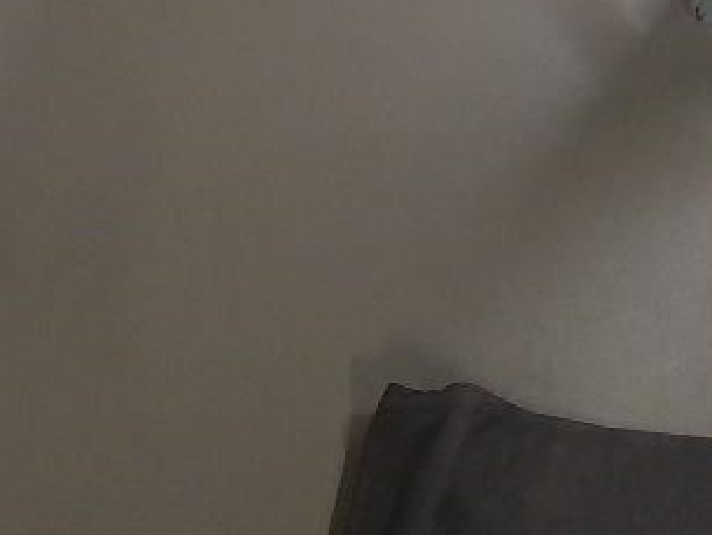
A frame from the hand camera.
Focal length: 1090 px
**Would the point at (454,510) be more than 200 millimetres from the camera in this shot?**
yes

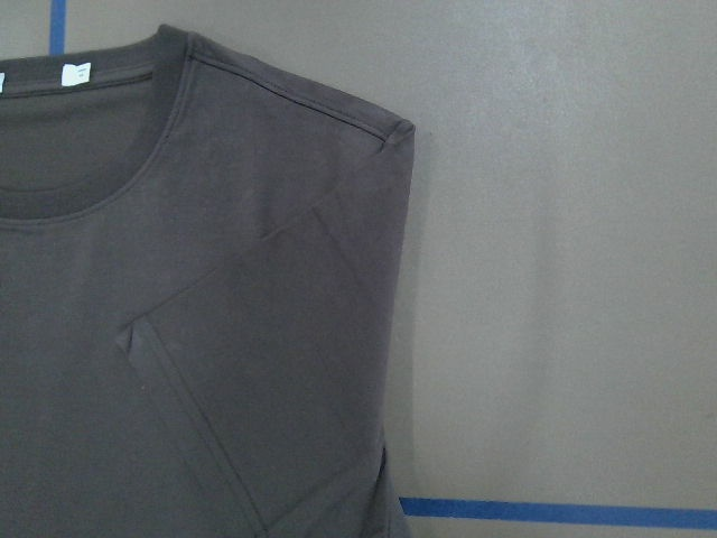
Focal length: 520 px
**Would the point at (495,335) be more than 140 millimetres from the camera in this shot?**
yes

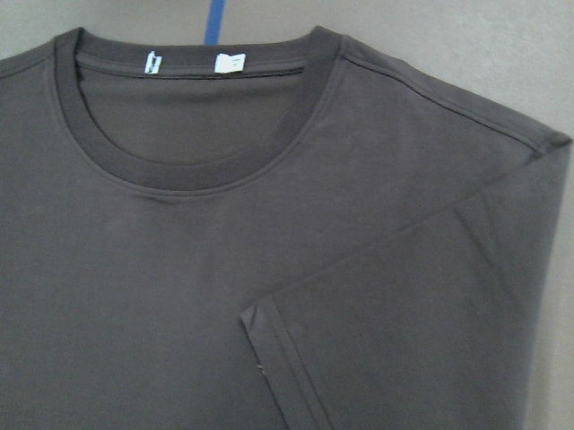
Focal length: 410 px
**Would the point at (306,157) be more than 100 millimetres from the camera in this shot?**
yes

